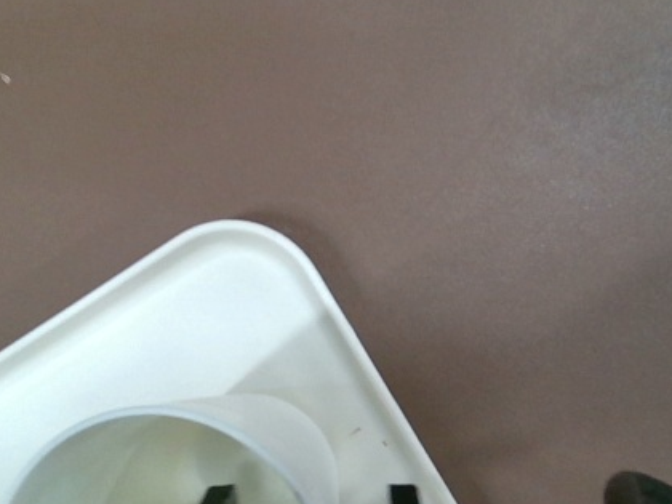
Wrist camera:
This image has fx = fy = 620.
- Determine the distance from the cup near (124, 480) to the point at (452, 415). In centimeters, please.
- about 10.5 cm
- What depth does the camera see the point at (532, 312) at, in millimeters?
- about 203 mm
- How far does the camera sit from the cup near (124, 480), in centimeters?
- about 18.0 cm
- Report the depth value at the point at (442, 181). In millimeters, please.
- about 210 mm
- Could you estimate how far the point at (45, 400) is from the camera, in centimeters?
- about 22.0 cm
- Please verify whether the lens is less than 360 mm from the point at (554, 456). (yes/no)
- yes
